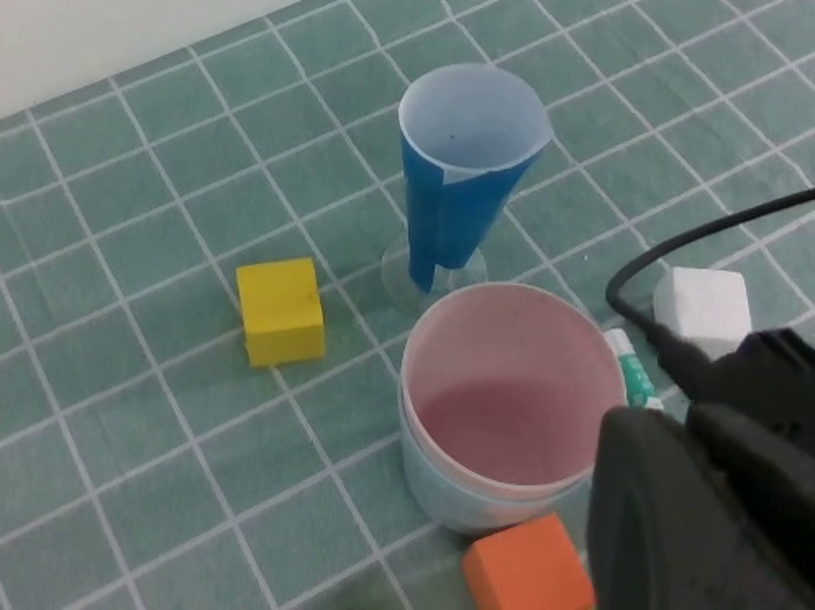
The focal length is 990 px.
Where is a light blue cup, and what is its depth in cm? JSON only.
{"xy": [453, 492], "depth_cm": 36.2}
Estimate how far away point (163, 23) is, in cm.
56.7
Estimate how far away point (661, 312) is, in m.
0.475
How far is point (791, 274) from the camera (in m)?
0.501
